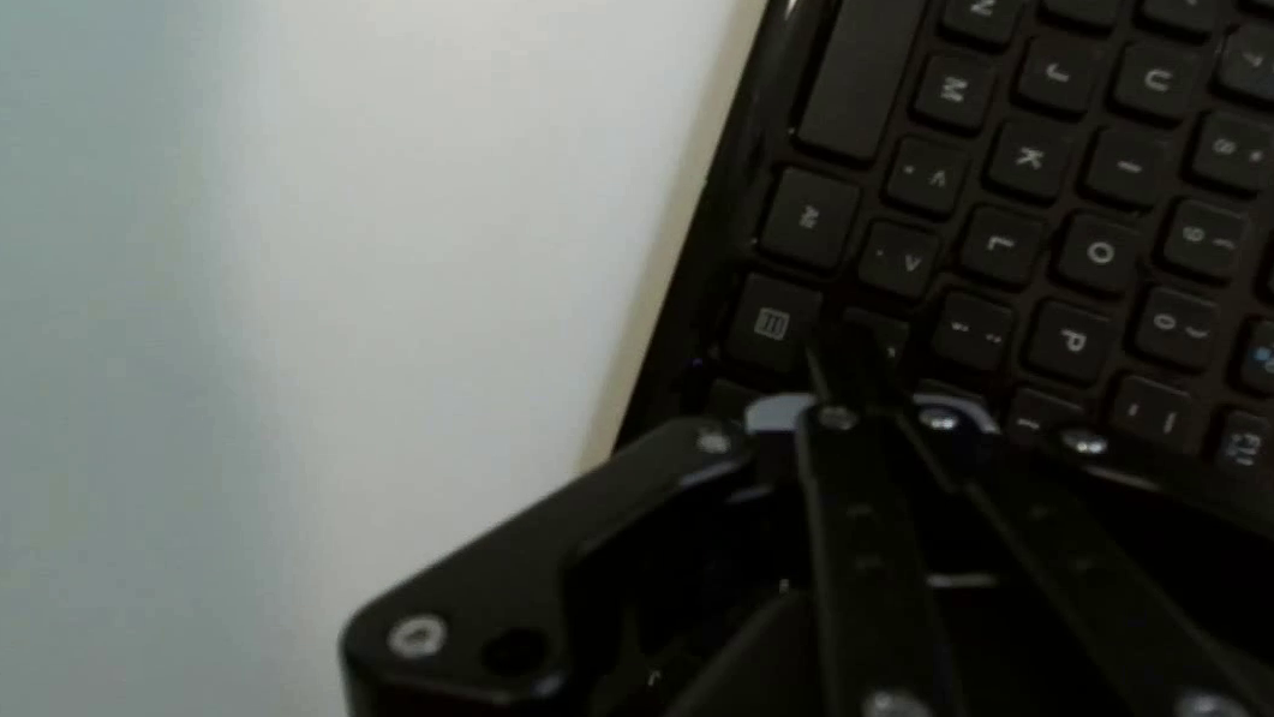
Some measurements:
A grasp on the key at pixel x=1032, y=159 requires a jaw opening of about 1.5 cm.
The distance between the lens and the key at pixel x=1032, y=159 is 18.2 cm.
